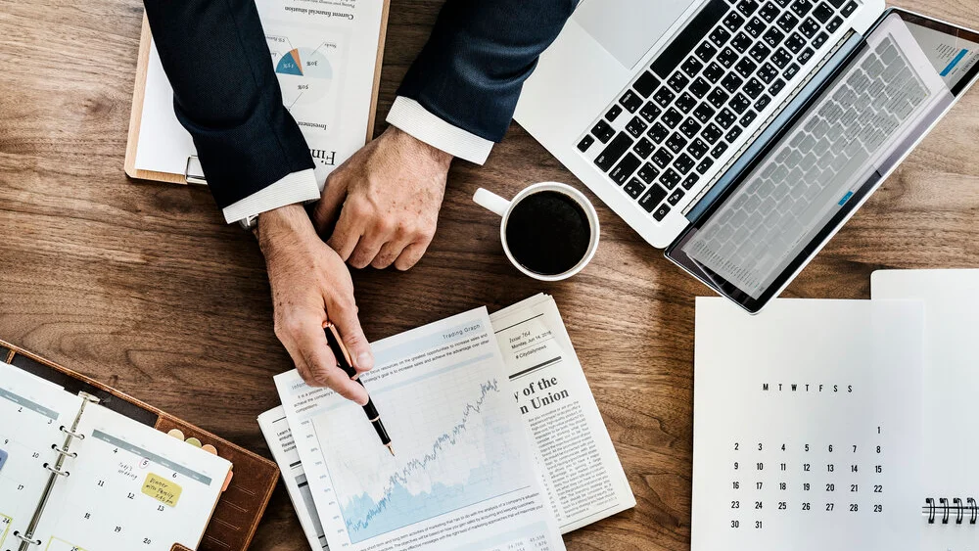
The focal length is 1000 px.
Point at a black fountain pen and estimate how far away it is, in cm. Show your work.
Location: (353, 376)
Endpoints: (326, 324), (394, 454)
Span in the image = √((394 - 326)² + (454 - 324)²) = 147 px
Real span ≈ 12.4 cm
Depth = focal length · real span / span in the image = 1000 · 12.4 / 147 = 84.4 cm
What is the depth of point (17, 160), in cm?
89.6
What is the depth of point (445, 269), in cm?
90.0
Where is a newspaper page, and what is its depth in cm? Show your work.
Location: (561, 414)
Endpoints: (520, 302), (598, 520)
Span in the image = √((598 - 520)² + (520 - 302)²) = 232 px
Real span ≈ 20.6 cm
Depth = focal length · real span / span in the image = 1000 · 20.6 / 232 = 88.8 cm
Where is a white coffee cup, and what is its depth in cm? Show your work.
Location: (528, 192)
Endpoints: (475, 194), (597, 247)
Span in the image = √((597 - 475)² + (247 - 194)²) = 133 px
Real span ≈ 11.3 cm
Depth = focal length · real span / span in the image = 1000 · 11.3 / 133 = 85.0 cm
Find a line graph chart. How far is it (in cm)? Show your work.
Location: (424, 449)
Endpoints: (334, 490), (512, 406)
Span in the image = √((512 - 334)² + (490 - 406)²) = 197 px
Real span ≈ 17.3 cm
Depth = focal length · real span / span in the image = 1000 · 17.3 / 197 = 87.8 cm
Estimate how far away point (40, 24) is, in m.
0.90
